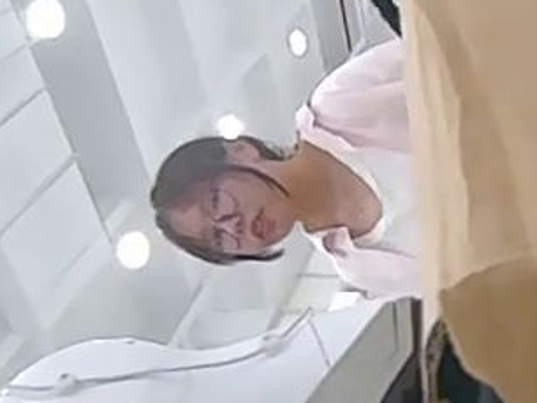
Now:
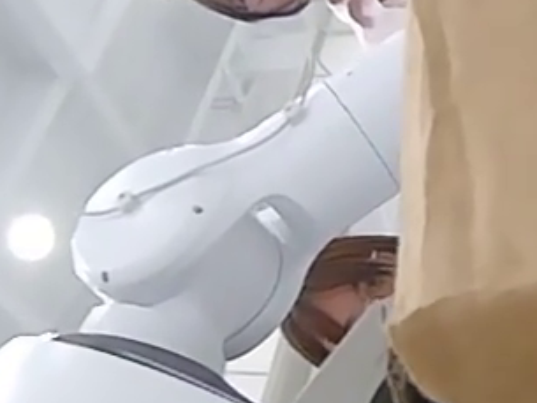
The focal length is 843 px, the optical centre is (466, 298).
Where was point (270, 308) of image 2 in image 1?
out of view
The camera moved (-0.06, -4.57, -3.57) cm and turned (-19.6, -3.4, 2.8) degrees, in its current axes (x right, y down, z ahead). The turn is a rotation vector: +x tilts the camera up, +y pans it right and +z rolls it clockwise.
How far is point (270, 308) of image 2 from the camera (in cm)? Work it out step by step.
In image 1: out of view, so can't triangulate
Estimated depth ≈ 56.8 cm
